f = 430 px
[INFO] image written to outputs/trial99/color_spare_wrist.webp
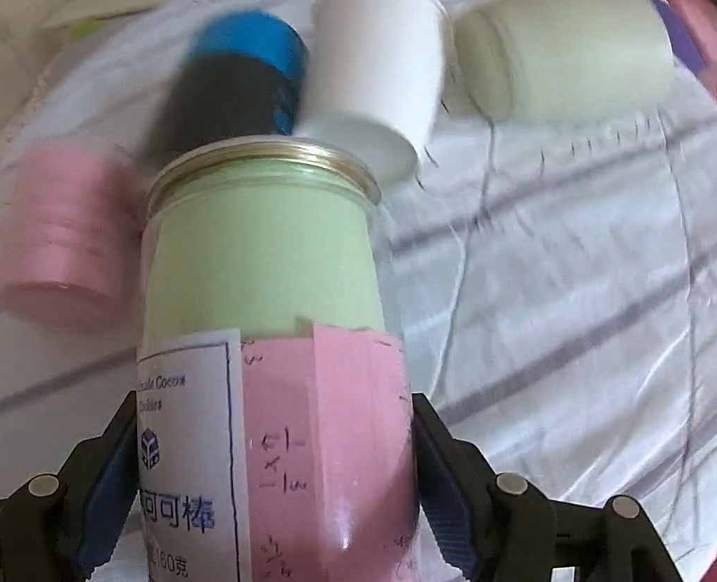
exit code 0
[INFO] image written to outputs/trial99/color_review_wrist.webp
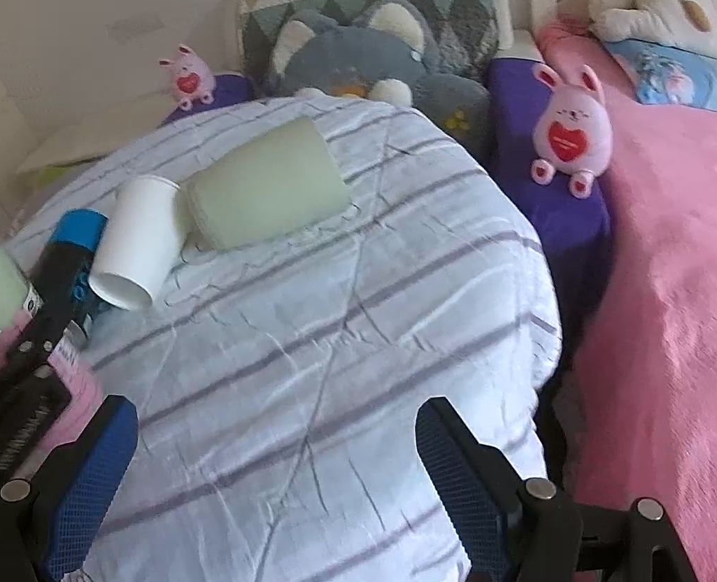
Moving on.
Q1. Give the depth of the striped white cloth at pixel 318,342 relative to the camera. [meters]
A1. 0.25 m

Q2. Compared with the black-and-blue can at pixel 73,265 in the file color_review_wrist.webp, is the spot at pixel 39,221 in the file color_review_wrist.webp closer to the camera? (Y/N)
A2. N

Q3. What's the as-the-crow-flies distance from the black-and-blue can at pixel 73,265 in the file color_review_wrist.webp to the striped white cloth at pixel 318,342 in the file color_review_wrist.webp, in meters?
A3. 0.19 m

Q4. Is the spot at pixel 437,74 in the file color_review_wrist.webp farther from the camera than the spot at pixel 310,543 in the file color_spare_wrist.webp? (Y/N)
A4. Y

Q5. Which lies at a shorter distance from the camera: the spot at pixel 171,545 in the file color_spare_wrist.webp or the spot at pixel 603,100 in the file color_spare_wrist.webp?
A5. the spot at pixel 171,545 in the file color_spare_wrist.webp

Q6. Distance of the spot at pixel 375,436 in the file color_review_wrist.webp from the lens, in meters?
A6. 0.21 m

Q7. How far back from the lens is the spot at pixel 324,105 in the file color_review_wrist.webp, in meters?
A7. 0.46 m

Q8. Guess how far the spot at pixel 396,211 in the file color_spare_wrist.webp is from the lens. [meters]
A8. 0.18 m

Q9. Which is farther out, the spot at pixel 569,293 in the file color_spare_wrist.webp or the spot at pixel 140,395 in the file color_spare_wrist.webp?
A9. the spot at pixel 569,293 in the file color_spare_wrist.webp

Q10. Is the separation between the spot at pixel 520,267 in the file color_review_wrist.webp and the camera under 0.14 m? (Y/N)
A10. N

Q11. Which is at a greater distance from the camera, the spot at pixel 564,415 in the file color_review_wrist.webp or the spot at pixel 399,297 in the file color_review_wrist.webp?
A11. the spot at pixel 564,415 in the file color_review_wrist.webp

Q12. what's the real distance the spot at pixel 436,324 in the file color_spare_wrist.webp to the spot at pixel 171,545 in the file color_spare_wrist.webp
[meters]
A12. 0.11 m

